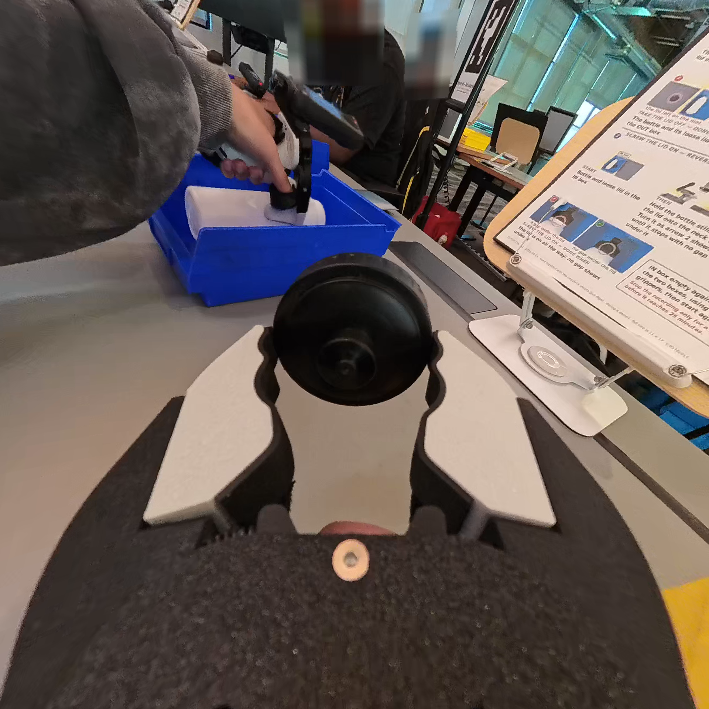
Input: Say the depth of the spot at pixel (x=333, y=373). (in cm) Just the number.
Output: 11.6
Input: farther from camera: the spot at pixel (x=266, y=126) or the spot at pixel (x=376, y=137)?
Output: spot at pixel (x=376, y=137)
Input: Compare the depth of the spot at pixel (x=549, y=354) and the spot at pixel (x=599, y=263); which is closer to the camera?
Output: spot at pixel (x=599, y=263)
